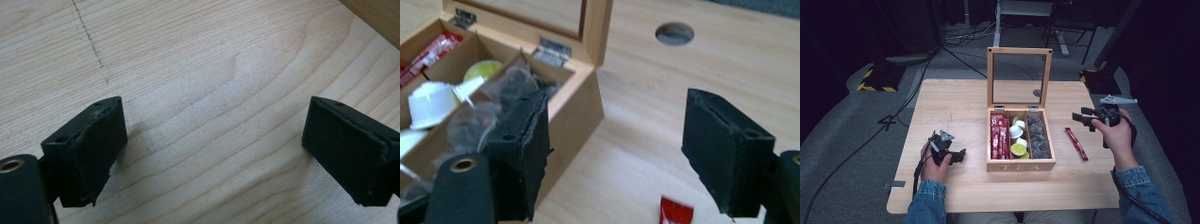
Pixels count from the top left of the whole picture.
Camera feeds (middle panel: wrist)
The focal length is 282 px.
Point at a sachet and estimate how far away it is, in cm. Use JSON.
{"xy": [674, 220], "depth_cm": 21.0}
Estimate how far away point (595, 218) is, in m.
0.231
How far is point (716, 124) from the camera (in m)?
0.079
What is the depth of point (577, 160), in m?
0.267
